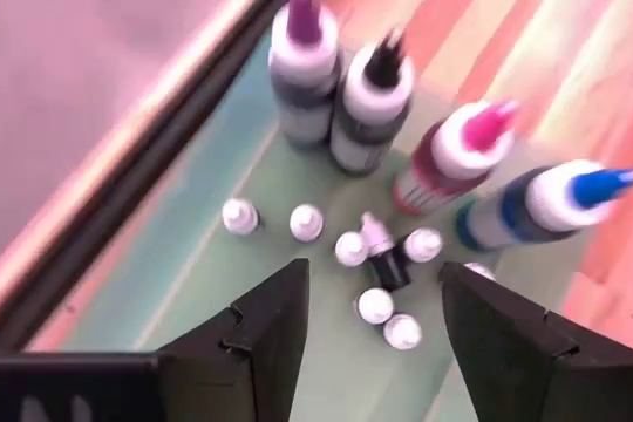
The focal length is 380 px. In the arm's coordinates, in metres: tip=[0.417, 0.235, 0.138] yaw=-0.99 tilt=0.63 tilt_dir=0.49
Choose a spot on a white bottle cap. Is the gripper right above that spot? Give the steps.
White bottle cap: at (401, 329)
Where the gripper would land: (356, 299)
Error right in the picture ≈ 0.022 m
Error up in the picture ≈ -0.016 m
Picture right, in the arm's axes = (cos(yaw), sin(yaw)) = (cos(-0.99), sin(-0.99)) = (0.549, -0.836)
Picture up, in the arm's axes = (-sin(yaw), cos(yaw)) = (0.836, 0.549)
Move = error right * picture right + error up * picture up = 0.022 * (0.549, -0.836) + (-0.016) * (0.836, 0.549) = (-0.001, -0.027) m
New position = tip + move = (0.417, 0.235) + (-0.001, -0.027) = (0.416, 0.208) m
Length of the move = sqrt((-0.001)^2 + (-0.027)^2) = 0.027 m
Lined up (within 0.02 m)? 0.027 >= 0.02, so no
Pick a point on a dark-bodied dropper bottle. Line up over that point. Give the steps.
Dark-bodied dropper bottle: at (373, 103)
Where the gripper would land: (356, 299)
Error right in the picture ≈ 0.003 m
Error up in the picture ≈ 0.077 m
Picture right, in the arm's axes = (cos(yaw), sin(yaw)) = (cos(-0.99), sin(-0.99)) = (0.549, -0.836)
Picture up, in the arm's axes = (-sin(yaw), cos(yaw)) = (0.836, 0.549)
Move = error right * picture right + error up * picture up = 0.003 * (0.549, -0.836) + 0.077 * (0.836, 0.549) = (0.066, 0.040) m
New position = tip + move = (0.417, 0.235) + (0.066, 0.040) = (0.483, 0.275) m
Length of the move = sqrt(0.066^2 + 0.040^2) = 0.077 m
Lined up already (within 0.02 m)? 0.077 >= 0.02, so no
